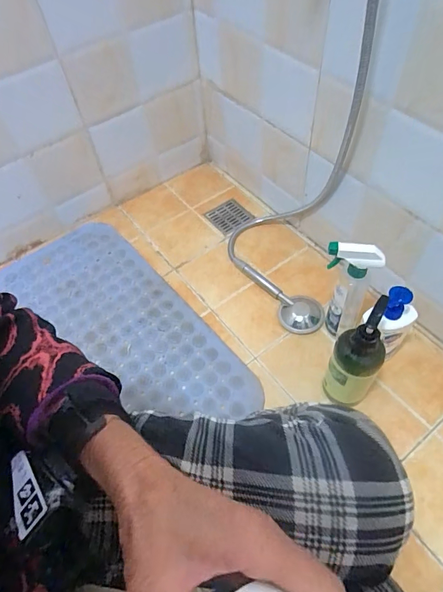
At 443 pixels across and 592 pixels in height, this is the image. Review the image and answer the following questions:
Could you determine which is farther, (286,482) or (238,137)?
(238,137)

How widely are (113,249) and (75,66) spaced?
38.9 centimetres

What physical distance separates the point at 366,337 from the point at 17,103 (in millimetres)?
762

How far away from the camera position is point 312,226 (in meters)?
0.915

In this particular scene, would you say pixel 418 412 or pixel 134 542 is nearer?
pixel 134 542

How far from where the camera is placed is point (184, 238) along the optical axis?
3.216 feet

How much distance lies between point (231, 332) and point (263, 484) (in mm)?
567

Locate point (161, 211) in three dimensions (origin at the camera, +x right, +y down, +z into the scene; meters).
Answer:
(-0.160, -0.225, 1.036)

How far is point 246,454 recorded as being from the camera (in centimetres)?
26.9

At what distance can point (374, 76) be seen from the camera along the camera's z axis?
570mm

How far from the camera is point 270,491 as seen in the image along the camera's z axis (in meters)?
0.250

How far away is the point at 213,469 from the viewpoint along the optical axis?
0.872 feet

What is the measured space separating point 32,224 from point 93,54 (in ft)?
1.312

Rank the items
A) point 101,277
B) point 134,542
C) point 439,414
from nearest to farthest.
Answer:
1. point 134,542
2. point 439,414
3. point 101,277

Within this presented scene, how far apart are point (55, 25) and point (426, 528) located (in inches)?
41.31

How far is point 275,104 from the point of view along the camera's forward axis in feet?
2.635

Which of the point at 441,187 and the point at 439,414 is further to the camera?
the point at 439,414

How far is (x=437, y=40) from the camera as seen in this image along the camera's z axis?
0.481 metres

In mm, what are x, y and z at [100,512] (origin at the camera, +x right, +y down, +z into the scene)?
(-85, 151, 273)

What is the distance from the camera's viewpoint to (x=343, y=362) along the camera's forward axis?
621 mm

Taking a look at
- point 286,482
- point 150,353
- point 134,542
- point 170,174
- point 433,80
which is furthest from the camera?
point 170,174

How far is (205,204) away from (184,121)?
21.0cm

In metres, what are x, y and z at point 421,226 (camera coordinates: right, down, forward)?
(0.340, -0.118, 0.665)
